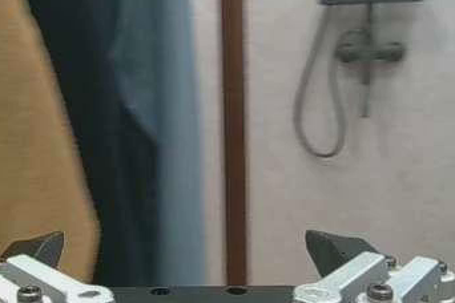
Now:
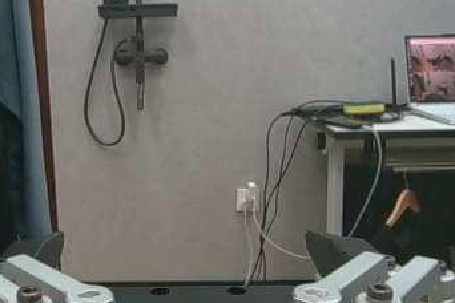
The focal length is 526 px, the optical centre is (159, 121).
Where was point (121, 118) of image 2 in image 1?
[340, 126]
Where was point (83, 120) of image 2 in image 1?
[292, 125]
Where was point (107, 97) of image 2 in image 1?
[323, 100]
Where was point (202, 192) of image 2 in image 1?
[443, 226]
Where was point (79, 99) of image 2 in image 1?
[289, 100]
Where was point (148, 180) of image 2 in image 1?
[369, 203]
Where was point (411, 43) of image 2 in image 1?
out of view
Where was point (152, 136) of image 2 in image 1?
[378, 150]
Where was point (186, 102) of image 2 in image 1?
[428, 111]
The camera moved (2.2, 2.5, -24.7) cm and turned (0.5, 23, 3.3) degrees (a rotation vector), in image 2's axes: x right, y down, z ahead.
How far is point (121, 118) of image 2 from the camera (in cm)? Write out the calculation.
Match in image 1: (340, 126)
Lens distortion: small
Without the rotation = (340, 126) rotated by (-0.5, -23, -3.3) degrees = (122, 126)
Disparity in y = 126 - 118 = 8 px, too small to triangulate
Depth by eye ~ 196.0 cm
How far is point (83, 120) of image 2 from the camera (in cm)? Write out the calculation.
Match in image 1: (292, 125)
Lens distortion: small
Without the rotation = (292, 125) rotated by (-0.5, -23, -3.3) degrees = (78, 128)
Disparity in y = 128 - 120 = 8 px, too small to triangulate
Depth by eye ~ 196.7 cm
